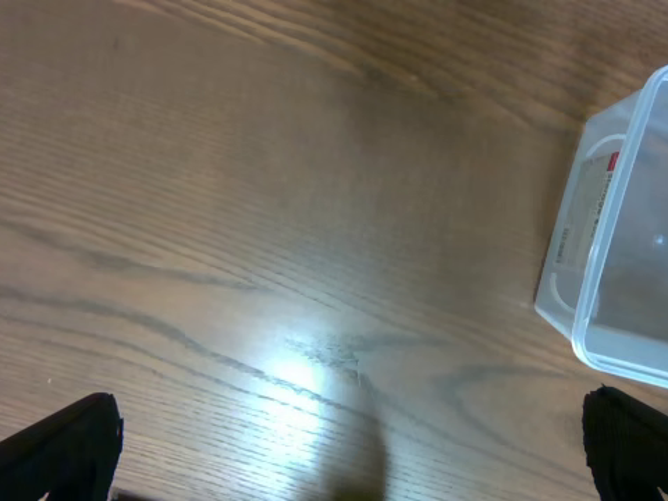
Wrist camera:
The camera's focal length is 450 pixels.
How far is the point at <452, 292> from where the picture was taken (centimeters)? 35.6 cm.
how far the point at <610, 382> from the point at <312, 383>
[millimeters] 245 mm.
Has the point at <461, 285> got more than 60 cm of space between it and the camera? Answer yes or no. No.
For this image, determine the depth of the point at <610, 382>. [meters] 0.355 m.
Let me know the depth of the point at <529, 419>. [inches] 14.2 in.
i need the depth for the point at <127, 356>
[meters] 0.376 m.
